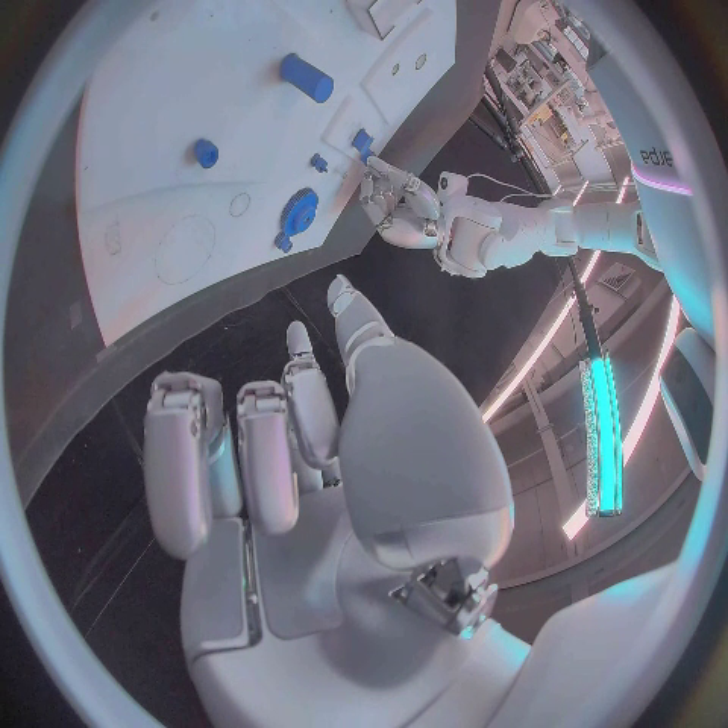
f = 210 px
whether pixel (484,322) is farther from the viewer than pixel (244,219)
Answer: Yes.
whether pixel (188,246) is farther from the viewer than pixel (361,278)
Answer: No.
whether pixel (522,496) is farther from the viewer than pixel (402,288)
Answer: Yes.
Could you estimate how far pixel (520,331) is from the camera? Measure in centimeters. Roughly is fine. Digits only.
Answer: 91
Estimate the real-world distance between pixel (244,219) and pixel (188,246). Measure in centimeters. Roughly is fine. Digits only.
Answer: 7
Could you work out the distance between pixel (484,322) and pixel (361,278)? Measure in centimeters. Roughly is fine. Digits only.
Answer: 64
Please compute the straight-line distance between pixel (520,331) and pixel (402,288). Measure in centimeters. Roughly is fine. Digits only.
Answer: 70
